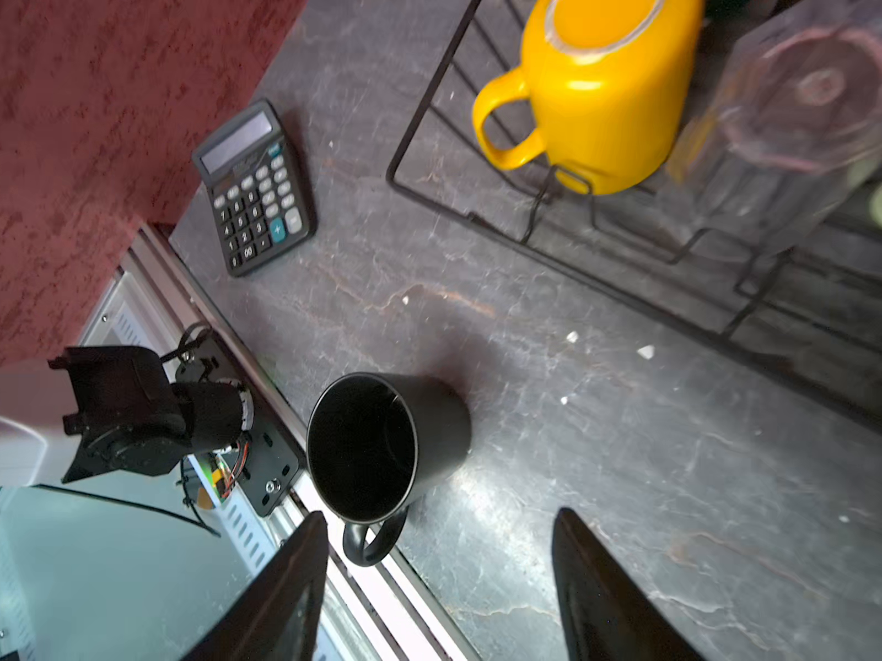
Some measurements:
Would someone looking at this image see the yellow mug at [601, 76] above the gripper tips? Yes
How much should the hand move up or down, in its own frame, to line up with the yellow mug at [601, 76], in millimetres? 106 millimetres up
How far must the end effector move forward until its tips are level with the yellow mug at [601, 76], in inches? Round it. 5 inches
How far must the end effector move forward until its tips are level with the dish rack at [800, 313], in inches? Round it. 6 inches
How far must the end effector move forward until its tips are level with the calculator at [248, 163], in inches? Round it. 14 inches
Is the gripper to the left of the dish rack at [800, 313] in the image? Yes
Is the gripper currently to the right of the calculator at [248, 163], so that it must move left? Yes
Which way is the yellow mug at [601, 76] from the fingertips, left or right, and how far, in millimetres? 74 millimetres right
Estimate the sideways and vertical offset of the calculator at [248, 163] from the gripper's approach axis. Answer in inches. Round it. 8 inches left, 2 inches up
